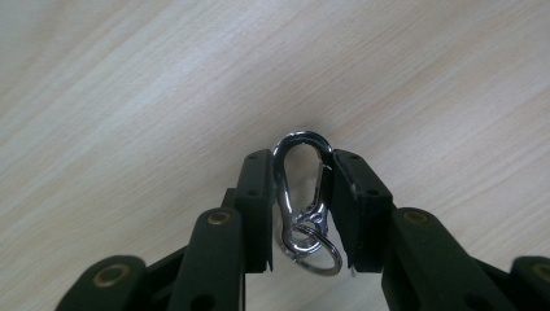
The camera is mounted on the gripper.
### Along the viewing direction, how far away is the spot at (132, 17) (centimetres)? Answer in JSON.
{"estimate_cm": 10.2}

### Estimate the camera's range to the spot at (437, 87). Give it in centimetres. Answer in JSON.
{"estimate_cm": 11.6}

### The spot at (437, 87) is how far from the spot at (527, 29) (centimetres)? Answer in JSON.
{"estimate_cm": 4.2}

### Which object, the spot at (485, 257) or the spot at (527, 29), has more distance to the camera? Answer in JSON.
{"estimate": "spot at (485, 257)"}

